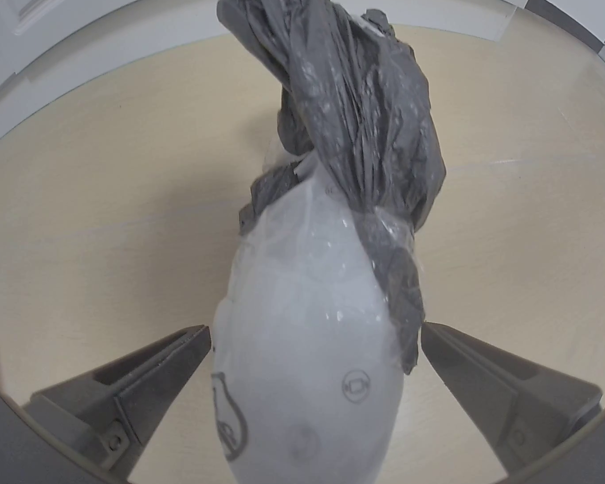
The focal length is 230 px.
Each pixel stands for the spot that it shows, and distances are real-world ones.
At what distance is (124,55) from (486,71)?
0.503 metres

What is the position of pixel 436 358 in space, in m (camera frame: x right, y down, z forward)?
(0.053, 0.048, 0.080)

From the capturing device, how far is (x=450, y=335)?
7.5 centimetres

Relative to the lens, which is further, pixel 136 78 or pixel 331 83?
pixel 136 78

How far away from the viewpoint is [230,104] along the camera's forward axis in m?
0.177

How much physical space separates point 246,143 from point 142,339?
0.155 metres

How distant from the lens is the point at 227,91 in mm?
183

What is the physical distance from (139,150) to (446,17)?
444 mm

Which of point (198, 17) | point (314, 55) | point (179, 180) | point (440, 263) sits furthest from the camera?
point (198, 17)

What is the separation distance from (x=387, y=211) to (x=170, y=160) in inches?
6.66

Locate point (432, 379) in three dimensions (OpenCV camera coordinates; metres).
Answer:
(0.075, 0.083, 0.115)

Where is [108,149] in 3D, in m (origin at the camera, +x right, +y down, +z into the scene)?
(-0.186, -0.081, 0.168)

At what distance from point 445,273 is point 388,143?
0.360 ft

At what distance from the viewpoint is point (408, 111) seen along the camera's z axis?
61 mm

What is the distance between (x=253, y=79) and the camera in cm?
18.8

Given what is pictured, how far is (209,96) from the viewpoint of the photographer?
0.597 ft

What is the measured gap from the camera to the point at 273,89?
182 millimetres

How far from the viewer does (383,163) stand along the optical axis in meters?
0.063

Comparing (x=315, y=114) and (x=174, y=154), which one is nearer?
(x=315, y=114)

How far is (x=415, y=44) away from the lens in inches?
8.40

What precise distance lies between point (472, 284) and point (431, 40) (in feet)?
1.082

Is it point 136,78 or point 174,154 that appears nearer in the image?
point 174,154

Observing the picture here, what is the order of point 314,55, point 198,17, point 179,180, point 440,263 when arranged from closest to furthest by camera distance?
point 314,55 → point 440,263 → point 179,180 → point 198,17
